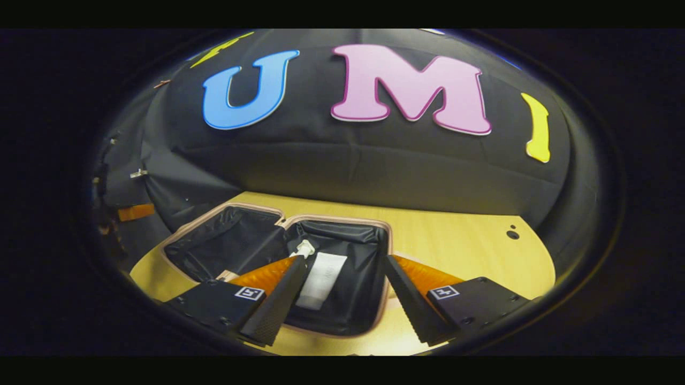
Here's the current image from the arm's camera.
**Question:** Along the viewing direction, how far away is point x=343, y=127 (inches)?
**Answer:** Looks like 13.4 inches.

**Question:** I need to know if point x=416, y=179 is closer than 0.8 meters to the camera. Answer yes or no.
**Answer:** Yes

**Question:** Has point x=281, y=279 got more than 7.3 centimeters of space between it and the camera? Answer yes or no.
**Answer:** Yes

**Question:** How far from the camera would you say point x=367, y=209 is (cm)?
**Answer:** About 49.5 centimeters.

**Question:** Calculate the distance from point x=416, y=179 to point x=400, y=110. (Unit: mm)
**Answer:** Estimated: 197 millimeters.

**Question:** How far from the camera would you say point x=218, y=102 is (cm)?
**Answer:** It's roughly 30.5 centimeters from the lens.

